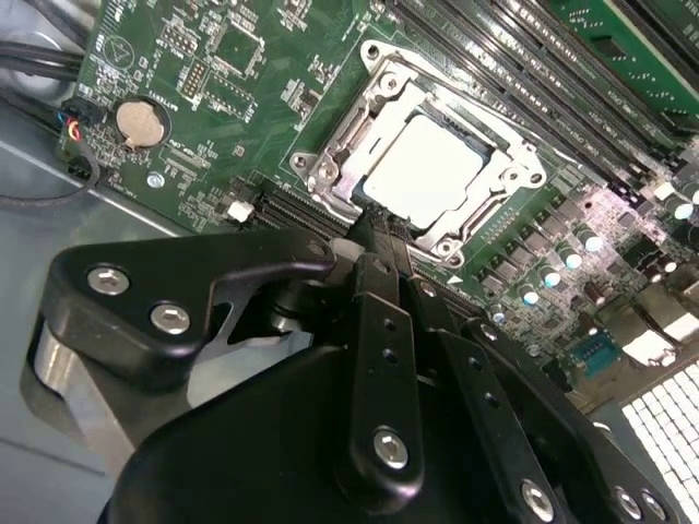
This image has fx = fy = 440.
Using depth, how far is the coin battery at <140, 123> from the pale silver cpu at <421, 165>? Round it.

12 cm

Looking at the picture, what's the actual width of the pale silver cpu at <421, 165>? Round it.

4 cm

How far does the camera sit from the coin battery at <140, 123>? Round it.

18 cm

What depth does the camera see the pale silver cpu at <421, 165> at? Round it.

19 cm

